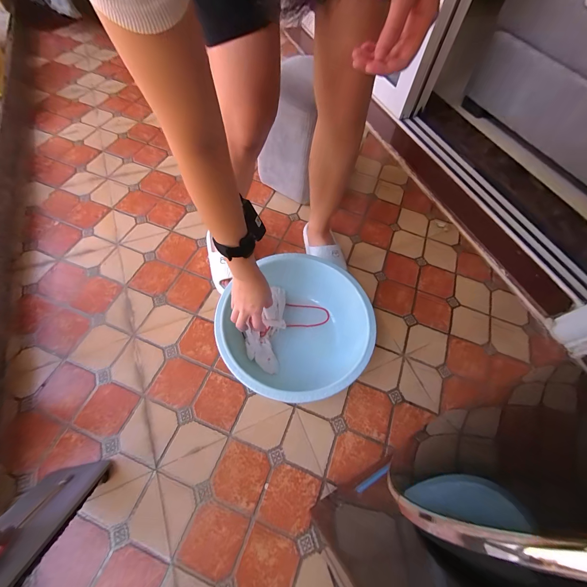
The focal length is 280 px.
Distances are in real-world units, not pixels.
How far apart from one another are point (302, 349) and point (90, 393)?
0.477m

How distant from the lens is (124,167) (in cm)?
95.3

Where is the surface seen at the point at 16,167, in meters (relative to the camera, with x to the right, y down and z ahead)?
(-0.914, -0.414, 0.910)

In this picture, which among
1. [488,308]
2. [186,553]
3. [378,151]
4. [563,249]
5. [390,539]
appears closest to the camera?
[186,553]

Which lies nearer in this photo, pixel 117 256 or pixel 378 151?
pixel 117 256

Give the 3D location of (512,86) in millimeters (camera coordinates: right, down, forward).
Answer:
(802, -760, 1011)

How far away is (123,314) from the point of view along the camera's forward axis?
27.32 inches

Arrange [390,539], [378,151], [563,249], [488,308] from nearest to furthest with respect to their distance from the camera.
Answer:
[390,539]
[488,308]
[563,249]
[378,151]

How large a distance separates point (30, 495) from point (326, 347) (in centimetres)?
59.6

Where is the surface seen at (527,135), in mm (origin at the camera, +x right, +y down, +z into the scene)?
(835, -566, 987)

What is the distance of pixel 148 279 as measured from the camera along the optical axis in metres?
0.748

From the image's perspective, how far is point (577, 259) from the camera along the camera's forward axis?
2.645 feet

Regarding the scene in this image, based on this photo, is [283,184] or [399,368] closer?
[399,368]

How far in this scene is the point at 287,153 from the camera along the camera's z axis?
774 millimetres

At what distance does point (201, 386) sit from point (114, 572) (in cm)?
32.2

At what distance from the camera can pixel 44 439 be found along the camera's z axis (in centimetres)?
55.9

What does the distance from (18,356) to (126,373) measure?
264mm

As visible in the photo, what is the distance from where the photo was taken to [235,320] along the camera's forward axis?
0.541 m

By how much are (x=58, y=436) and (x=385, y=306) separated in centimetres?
79.0

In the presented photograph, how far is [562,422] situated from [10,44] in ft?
7.201

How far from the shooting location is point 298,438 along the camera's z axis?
1.906 ft

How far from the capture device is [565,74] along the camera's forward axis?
0.888 meters

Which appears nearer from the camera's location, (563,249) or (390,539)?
(390,539)
